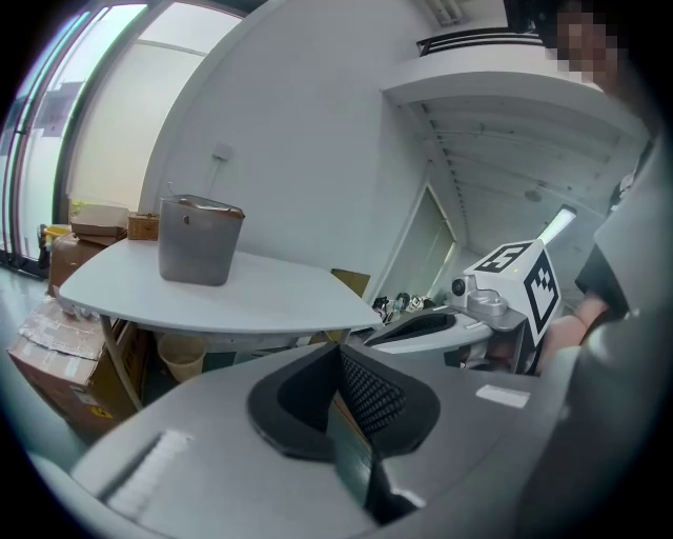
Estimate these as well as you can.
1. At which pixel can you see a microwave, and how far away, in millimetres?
no microwave visible
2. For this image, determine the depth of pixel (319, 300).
around 691 mm
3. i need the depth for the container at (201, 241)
around 371 mm
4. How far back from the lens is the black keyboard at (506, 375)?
no black keyboard in this image
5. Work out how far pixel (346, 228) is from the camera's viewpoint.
around 1413 mm
